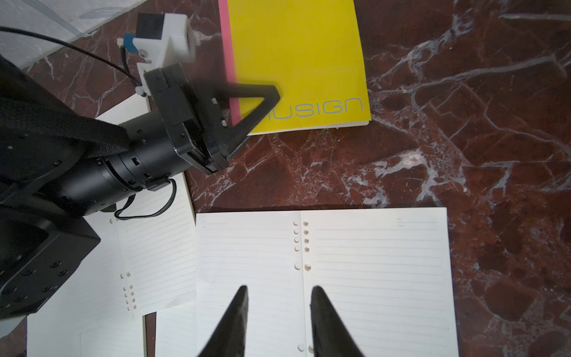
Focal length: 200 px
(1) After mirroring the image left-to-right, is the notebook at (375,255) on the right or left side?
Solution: Left
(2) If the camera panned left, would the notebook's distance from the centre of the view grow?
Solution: Yes
